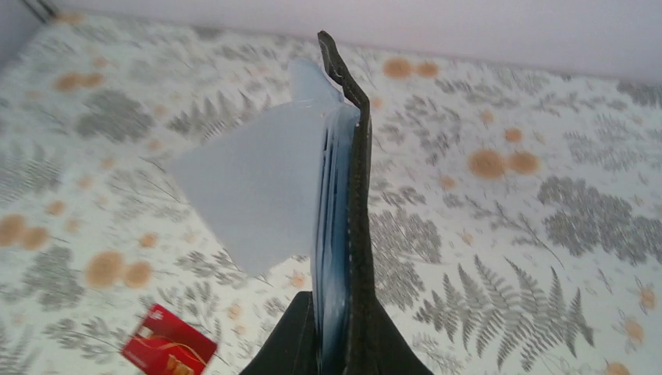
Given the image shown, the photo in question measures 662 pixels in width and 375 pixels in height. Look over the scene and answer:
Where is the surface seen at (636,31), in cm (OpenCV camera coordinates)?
(33.8, -17.6, 37.0)

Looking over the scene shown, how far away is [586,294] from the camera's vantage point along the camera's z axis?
1.024 feet

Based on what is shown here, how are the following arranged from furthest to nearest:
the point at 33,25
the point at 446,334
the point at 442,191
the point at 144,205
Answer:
1. the point at 33,25
2. the point at 144,205
3. the point at 442,191
4. the point at 446,334

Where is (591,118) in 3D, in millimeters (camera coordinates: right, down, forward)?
(311, -86, 398)

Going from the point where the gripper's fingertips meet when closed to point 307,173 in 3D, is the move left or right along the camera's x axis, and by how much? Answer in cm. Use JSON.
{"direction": "left", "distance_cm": 3.1}

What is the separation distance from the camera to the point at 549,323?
30.4 cm

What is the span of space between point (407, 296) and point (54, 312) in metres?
0.37

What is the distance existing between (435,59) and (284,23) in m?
0.23

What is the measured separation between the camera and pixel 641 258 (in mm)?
322

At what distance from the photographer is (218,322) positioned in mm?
330

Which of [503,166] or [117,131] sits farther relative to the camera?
[117,131]

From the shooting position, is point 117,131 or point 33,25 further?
point 33,25

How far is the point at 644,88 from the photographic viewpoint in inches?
16.15

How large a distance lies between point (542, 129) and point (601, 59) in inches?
4.70

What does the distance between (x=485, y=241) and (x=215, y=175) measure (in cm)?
31.6

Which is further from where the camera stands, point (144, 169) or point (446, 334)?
point (144, 169)

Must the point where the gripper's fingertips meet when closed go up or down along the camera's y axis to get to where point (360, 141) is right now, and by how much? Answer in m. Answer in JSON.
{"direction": "up", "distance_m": 0.047}

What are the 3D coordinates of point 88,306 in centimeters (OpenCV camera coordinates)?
(-25.6, 12.2, 34.8)

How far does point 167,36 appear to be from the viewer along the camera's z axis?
53.5 centimetres

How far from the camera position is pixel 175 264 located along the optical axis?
360 mm

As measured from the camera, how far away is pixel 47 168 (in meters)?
0.43

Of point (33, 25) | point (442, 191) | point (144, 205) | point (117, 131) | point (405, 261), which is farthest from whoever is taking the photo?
point (33, 25)

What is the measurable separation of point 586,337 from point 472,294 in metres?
0.10

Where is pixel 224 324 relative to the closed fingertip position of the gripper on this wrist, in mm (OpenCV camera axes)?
(-108, 98, 233)

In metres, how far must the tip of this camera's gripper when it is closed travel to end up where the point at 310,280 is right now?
0.25

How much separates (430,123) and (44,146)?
1.697 ft

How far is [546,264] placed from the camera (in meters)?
0.33
